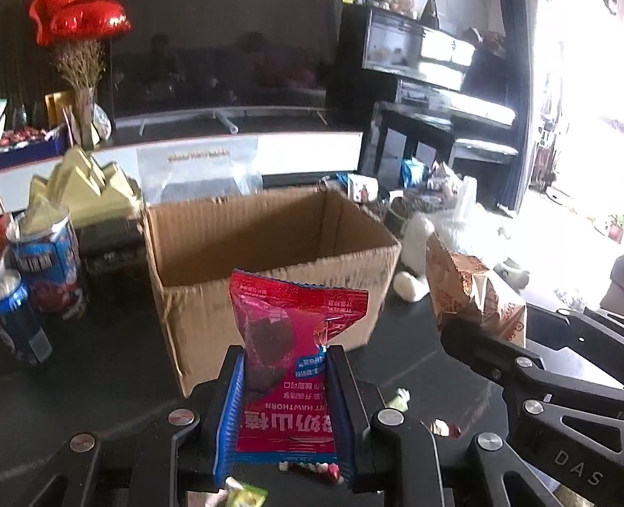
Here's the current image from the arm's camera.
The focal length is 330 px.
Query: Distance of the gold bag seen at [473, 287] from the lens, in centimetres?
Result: Its depth is about 13.5 centimetres.
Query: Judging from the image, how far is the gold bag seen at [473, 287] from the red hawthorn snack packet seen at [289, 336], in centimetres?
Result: It's about 8.4 centimetres.
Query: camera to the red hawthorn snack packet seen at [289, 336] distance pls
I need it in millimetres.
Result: Roughly 113 millimetres from the viewpoint.
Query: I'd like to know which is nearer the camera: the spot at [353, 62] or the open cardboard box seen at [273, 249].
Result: The open cardboard box seen at [273, 249] is closer to the camera.
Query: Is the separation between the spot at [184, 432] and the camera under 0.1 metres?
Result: yep
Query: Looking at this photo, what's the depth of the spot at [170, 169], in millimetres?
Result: About 486 millimetres.
